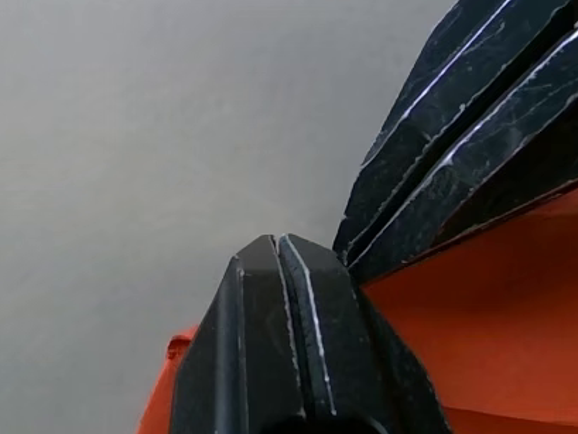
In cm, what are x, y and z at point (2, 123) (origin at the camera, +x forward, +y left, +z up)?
(12.4, 6.7, 2.2)

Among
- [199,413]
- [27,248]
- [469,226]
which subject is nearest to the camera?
[199,413]

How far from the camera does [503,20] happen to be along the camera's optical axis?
0.083m

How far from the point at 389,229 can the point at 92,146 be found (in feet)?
0.227

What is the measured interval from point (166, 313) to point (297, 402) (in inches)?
1.93

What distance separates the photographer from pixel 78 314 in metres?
0.101

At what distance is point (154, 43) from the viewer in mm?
134

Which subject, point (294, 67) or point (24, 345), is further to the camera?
point (294, 67)

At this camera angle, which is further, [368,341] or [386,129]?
[386,129]

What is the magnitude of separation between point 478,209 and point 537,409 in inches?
1.27

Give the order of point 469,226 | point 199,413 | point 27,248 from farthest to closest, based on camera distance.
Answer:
point 27,248, point 469,226, point 199,413

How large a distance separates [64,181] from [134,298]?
3.3 cm

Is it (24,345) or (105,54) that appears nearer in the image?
(24,345)

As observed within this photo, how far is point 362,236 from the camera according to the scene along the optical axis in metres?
0.094

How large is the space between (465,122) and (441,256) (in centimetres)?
2.3

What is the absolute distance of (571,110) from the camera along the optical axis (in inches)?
2.96

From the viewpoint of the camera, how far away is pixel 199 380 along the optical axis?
6.4 centimetres

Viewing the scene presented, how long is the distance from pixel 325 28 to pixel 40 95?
0.229ft

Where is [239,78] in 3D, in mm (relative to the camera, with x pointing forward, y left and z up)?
(128, 12, 32)

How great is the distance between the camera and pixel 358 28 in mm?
133

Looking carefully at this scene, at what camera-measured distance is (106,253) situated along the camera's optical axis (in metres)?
0.108

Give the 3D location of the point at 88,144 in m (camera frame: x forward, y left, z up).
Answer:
(0.120, 0.045, 0.016)

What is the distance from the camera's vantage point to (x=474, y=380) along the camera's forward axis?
89 millimetres
